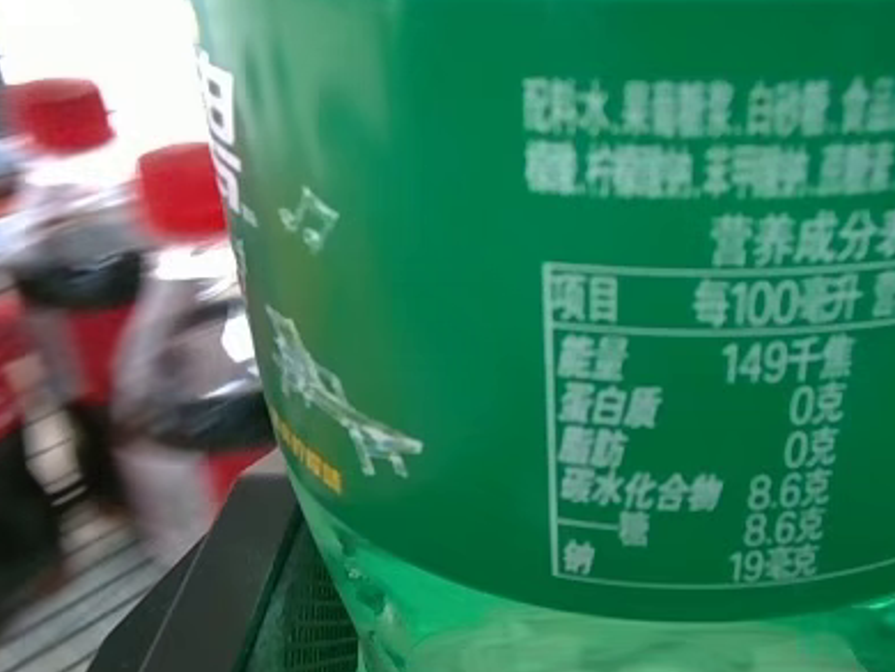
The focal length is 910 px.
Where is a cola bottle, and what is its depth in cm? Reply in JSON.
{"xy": [76, 262], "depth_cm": 27.2}
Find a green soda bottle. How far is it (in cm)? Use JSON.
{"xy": [689, 159], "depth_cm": 4.8}
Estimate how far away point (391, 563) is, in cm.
6.1
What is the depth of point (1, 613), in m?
0.28
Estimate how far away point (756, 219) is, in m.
0.05
